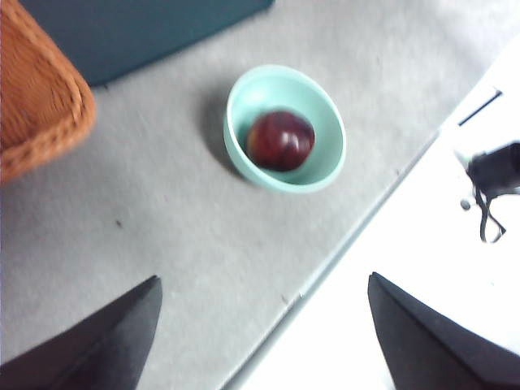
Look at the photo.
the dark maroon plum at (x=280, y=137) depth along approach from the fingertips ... 0.209 meters.
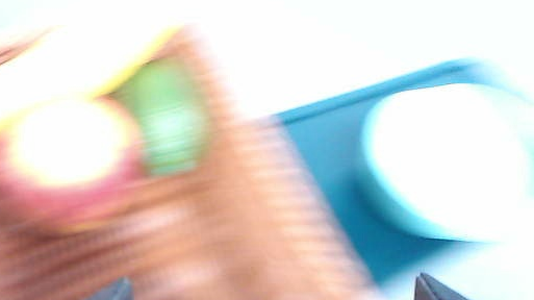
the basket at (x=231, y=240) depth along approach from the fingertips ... 0.168 meters.
